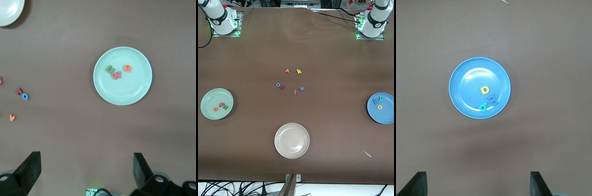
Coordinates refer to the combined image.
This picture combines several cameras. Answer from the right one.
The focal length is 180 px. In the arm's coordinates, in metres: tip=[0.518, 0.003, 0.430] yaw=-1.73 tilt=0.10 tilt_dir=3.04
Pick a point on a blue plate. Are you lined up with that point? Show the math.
Blue plate: at (469, 84)
Spot straight below the gripper: (486, 104)
Offset right in the picture ≈ -0.055 m
Offset up in the picture ≈ 0.066 m
Picture right, in the arm's axes = (cos(yaw), sin(yaw)) = (cos(-1.73), sin(-1.73)) = (-0.159, -0.987)
Picture up, in the arm's axes = (-sin(yaw), cos(yaw)) = (0.987, -0.159)
Move = offset right × picture right + offset up × picture up = -0.055 × (-0.159, -0.987) + 0.066 × (0.987, -0.159) = (0.074, 0.044) m
Goal = tip + move = (0.518, 0.003) + (0.074, 0.044) = (0.592, 0.047) m
Length of the move = √(0.074² + 0.044²) = 0.086 m
Lined up (within 0.02 m)? 0.086 ≥ 0.02, so no
